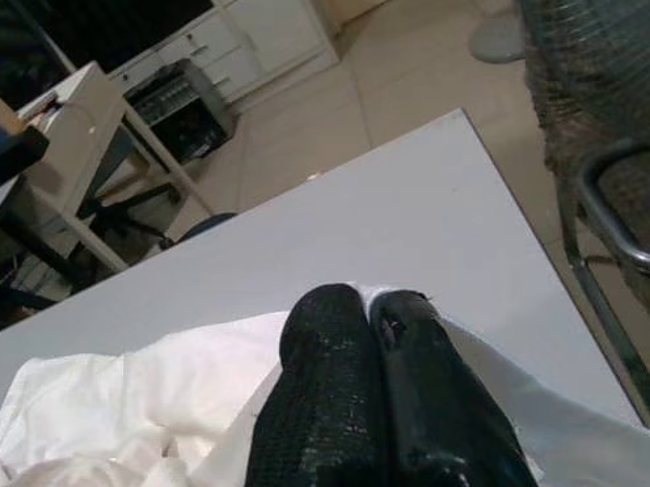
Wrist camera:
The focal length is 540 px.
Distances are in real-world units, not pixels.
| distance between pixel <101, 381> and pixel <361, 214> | 222 mm |
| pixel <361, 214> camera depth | 390 mm |
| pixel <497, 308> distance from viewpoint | 276 mm |
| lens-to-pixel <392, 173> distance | 408 mm |
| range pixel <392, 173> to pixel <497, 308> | 162 mm |
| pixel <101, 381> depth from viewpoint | 376 mm |
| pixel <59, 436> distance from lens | 341 mm |
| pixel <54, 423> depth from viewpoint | 359 mm |
